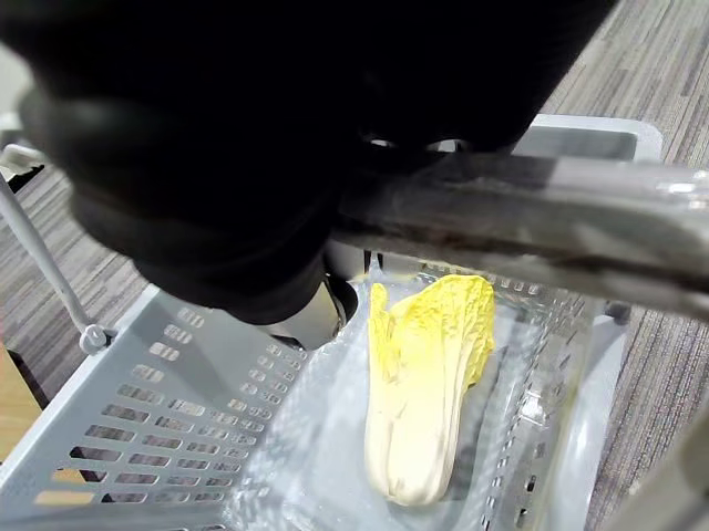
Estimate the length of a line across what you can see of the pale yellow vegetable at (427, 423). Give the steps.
Physical size ~ 16.8 cm
Edge pixels: (425, 503), (433, 284)
Apparent size = sqrt((433 - 425)**2 + (503 - 284)**2) = 219 px
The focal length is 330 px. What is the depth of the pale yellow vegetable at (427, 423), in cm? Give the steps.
Distance from the camera = focal length * physical size / apparent size = 330 * 16.8 / 219 = 25.3 cm
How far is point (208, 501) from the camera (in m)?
0.314
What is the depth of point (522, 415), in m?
0.281
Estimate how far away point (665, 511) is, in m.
0.082
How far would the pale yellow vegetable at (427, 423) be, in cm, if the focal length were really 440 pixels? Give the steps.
Distance from the camera = focal length * physical size / apparent size = 440 * 16.8 / 219 = 33.8 cm
